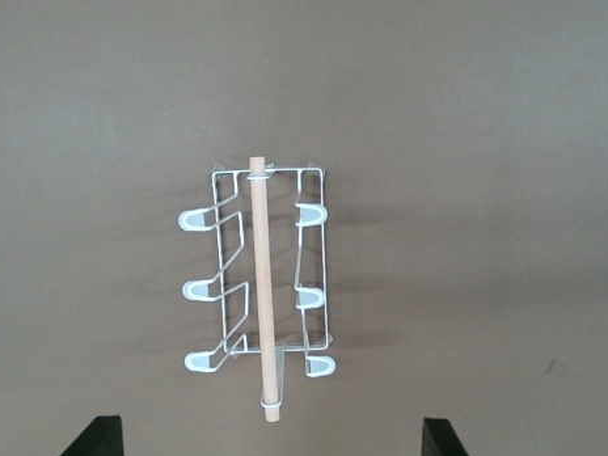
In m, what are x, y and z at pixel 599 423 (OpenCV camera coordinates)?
(0.403, 0.267, 0.672)

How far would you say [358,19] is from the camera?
60.4 cm

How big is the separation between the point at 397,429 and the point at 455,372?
0.358 feet

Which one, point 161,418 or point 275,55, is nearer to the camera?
point 275,55

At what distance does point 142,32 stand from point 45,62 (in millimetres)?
121

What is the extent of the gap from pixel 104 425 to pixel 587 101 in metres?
0.657

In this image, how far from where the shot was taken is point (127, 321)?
0.647 metres

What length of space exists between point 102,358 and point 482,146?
0.552m

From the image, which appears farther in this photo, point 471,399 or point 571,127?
point 471,399

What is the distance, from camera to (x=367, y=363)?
2.156 ft

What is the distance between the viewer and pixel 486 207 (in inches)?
24.92

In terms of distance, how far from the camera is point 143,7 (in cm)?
60.0

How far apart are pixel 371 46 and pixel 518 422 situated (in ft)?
1.721

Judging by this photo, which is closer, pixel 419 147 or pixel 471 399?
pixel 419 147

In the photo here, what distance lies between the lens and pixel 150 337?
2.133 ft

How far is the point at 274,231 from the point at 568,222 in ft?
1.210

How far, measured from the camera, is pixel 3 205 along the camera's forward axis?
2.056 feet

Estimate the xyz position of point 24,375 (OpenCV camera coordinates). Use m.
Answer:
(-0.369, 0.195, 0.655)

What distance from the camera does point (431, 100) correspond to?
61.6 centimetres

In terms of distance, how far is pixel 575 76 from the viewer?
614mm

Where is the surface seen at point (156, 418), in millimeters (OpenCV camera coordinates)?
(-198, 256, 665)
